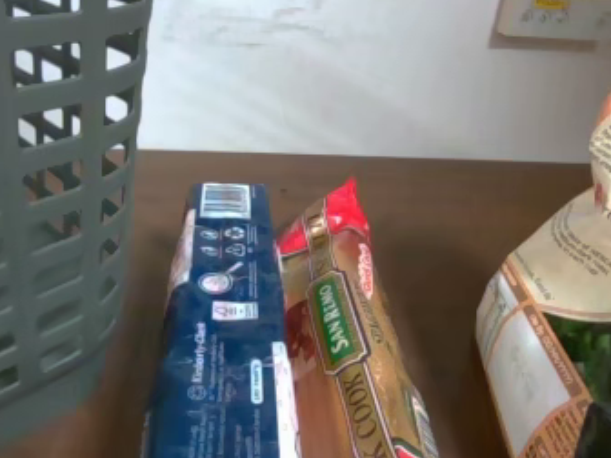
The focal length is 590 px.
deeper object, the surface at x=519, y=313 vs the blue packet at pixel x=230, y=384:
surface at x=519, y=313
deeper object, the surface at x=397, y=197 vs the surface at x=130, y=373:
surface at x=397, y=197
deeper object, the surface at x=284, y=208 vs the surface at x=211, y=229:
surface at x=284, y=208
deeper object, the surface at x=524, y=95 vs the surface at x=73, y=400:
surface at x=524, y=95
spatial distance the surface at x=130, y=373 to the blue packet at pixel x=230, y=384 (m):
0.116
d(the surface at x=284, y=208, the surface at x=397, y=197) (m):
0.117
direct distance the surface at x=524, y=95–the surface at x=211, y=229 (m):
0.458
